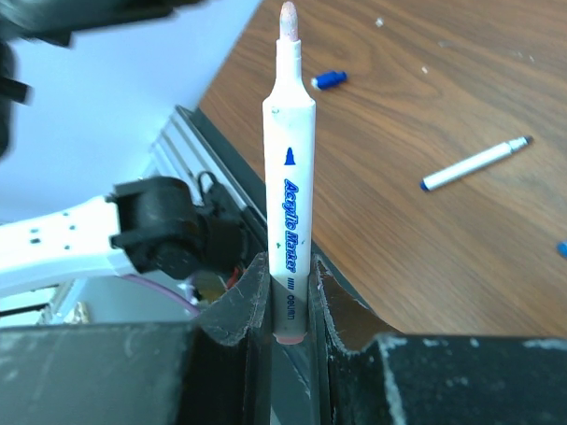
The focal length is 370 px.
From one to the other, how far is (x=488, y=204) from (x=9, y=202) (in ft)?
2.138

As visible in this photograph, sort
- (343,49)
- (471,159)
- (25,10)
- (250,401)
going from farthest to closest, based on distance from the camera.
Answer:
(343,49)
(471,159)
(25,10)
(250,401)

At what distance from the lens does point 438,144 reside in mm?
315

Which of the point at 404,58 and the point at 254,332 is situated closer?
the point at 254,332

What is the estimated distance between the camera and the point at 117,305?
0.607 m

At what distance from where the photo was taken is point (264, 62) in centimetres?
49.8

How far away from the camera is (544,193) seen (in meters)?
0.255

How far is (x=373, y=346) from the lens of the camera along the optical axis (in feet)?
0.130

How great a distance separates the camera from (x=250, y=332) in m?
0.072

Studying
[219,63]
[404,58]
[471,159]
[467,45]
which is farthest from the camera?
[219,63]

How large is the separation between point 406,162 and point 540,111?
107 millimetres

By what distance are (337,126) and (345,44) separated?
9.9 centimetres

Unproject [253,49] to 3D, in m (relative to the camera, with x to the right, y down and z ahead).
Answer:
(-0.042, -0.231, 0.521)

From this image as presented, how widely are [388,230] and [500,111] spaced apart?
13.2cm

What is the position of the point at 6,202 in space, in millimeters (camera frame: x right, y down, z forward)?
(-426, -16, 571)

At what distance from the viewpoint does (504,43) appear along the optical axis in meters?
0.296

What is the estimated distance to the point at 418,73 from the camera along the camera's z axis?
0.343 metres

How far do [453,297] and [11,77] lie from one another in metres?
0.319

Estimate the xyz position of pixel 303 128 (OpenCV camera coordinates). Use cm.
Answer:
(0.5, -2.1, 9.0)

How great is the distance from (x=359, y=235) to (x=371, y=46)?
0.664ft

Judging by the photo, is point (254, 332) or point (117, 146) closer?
point (254, 332)

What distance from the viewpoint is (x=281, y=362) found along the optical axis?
14.40 inches

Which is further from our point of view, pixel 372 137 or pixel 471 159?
pixel 372 137
